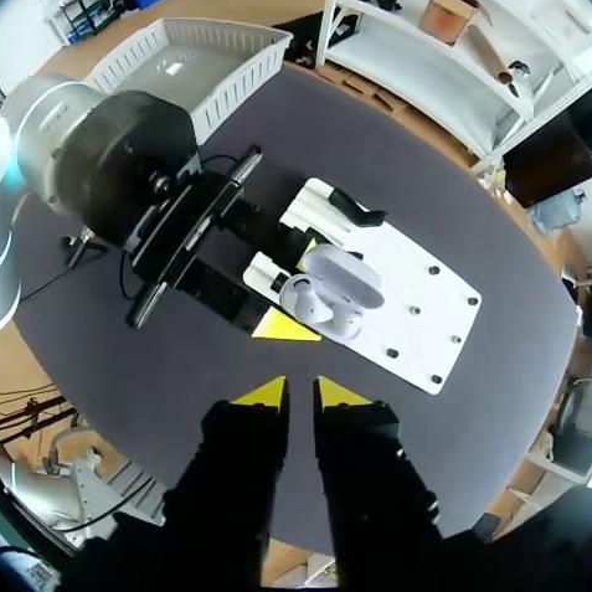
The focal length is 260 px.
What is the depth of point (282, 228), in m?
0.149
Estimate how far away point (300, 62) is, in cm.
117.4
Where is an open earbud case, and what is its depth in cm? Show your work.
Location: (336, 288)
Edges: (310, 326), (358, 260)
Apparent size = √((358 − 310)² + (326 − 260)²) = 82 px
Actual size ≈ 4.2 cm
Depth = focal length × actual size / apparent size = 260 × 4.2 / 82 = 13.3 cm
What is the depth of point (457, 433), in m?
0.309
